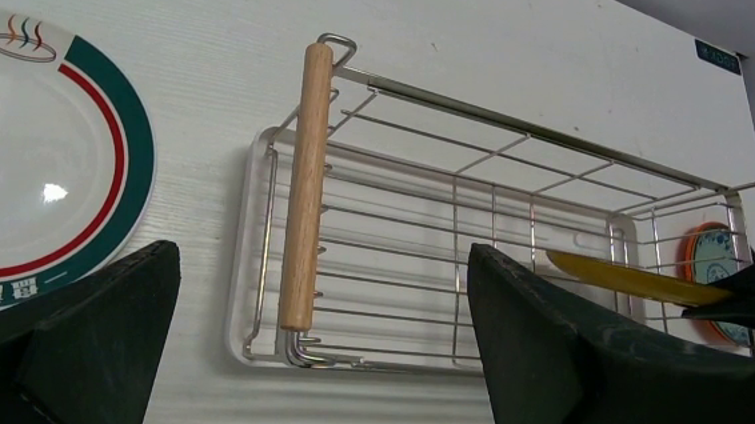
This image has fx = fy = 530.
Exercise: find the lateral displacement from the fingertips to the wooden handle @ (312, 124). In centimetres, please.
0.8 left

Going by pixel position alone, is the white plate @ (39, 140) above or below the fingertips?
above

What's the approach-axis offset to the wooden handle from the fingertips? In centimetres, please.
10.7

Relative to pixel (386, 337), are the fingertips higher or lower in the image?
higher

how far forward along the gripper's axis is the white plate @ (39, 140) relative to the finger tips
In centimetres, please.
17.0

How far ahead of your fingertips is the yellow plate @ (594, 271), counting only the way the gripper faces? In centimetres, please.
13.0

